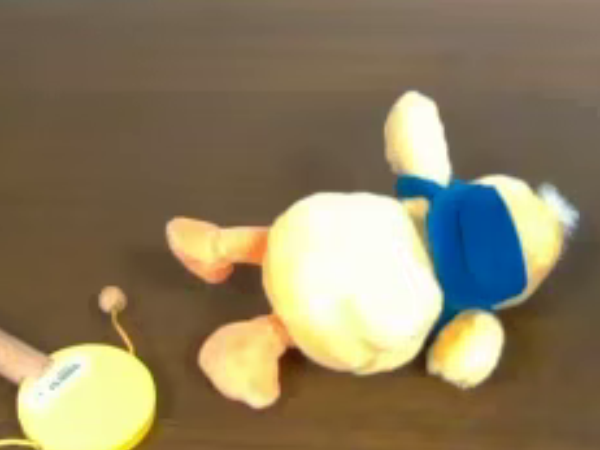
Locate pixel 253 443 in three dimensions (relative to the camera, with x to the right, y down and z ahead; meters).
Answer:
(-0.017, 0.077, 0.293)

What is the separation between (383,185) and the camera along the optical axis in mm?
418

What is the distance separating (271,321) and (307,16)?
0.317 metres

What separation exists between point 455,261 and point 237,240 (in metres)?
0.080

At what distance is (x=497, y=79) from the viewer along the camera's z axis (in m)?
0.500

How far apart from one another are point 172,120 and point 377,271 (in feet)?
0.722

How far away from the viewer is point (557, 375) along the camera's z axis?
1.050 ft

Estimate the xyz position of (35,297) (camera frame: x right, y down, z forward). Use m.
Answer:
(-0.115, 0.032, 0.354)

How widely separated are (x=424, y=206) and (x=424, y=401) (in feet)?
0.230

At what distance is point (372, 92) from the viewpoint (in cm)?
49.3

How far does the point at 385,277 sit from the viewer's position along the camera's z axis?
0.289m

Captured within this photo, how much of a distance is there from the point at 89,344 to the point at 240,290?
0.073 m

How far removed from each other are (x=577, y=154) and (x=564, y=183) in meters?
0.026

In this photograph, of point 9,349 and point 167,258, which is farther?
point 167,258

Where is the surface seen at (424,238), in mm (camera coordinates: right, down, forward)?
(43, 5, 307)

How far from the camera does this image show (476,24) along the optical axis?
56.1 centimetres

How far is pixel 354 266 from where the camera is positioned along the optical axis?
0.944 feet

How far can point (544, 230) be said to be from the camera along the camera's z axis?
331 mm

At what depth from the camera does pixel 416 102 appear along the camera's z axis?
348 millimetres

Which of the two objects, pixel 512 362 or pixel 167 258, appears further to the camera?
pixel 167 258
